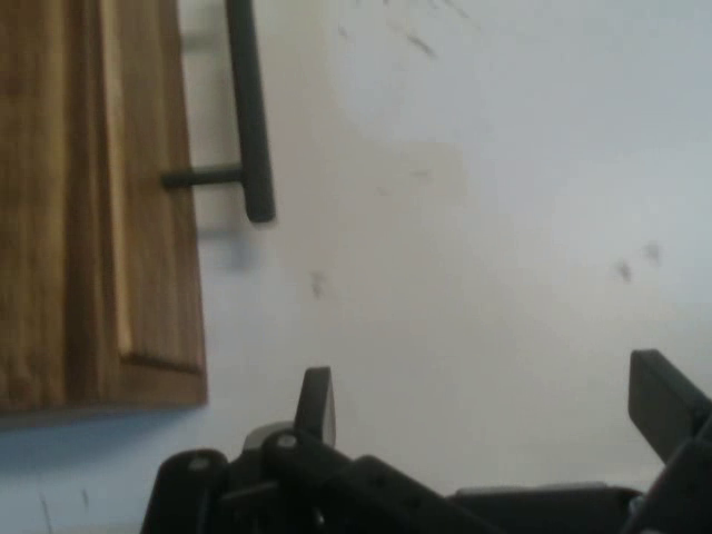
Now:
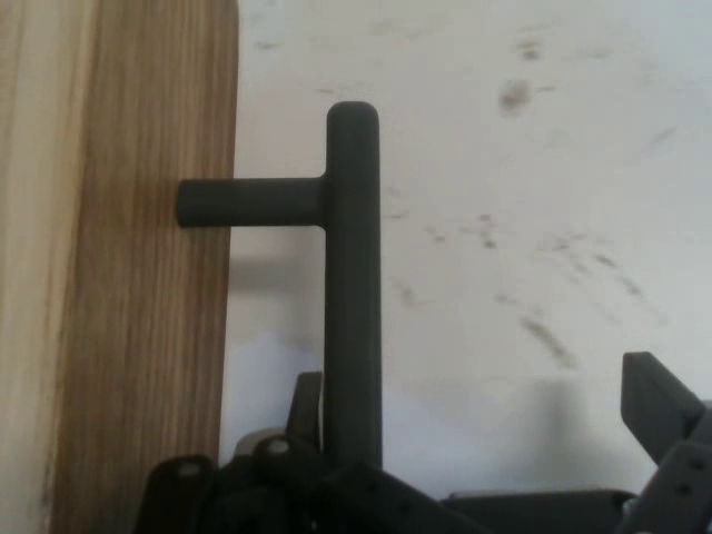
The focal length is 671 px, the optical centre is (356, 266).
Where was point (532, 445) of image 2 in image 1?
[419, 101]
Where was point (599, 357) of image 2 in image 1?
[451, 54]
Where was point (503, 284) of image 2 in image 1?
[398, 24]
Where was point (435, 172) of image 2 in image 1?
out of view
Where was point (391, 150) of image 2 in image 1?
out of view
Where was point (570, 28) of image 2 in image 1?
out of view
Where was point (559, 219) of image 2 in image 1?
out of view
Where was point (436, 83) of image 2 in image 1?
out of view
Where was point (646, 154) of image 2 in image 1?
out of view
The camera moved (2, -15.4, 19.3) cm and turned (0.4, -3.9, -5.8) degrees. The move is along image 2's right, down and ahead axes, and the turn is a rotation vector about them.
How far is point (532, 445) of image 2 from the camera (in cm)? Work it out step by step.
Same point in image 1: (419, 101)
Lens distortion: small
With the camera's turn undone = (419, 101) rotated by (-0.4, 3.9, 5.8) degrees = (482, 114)
Disparity in y = 114 - 445 = -331 px
Pixels from centre = 114 - 266 = -152 px
Depth = (focal length * move down - pixels from centre * move ahead) / disparity = (671 * (-15.4) - (-152) * 19.3) / (-331) = (-10333.4 - (-2933.6)) / (-331) = -7399.8 / (-331) = 22.4 cm
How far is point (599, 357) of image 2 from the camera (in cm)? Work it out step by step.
Same point in image 1: (451, 54)
Lens distortion: small
With the camera's turn undone = (451, 54) rotated by (-0.4, 3.9, 5.8) degrees = (519, 70)
Disparity in y = 70 - 357 = -287 px
Pixels from centre = 70 - 266 = -196 px
Depth = (focal length * move down - pixels from centre * move ahead) / disparity = (671 * (-15.4) - (-196) * 19.3) / (-287) = (-10333.4 - (-3782.8)) / (-287) = -6550.6 / (-287) = 22.8 cm
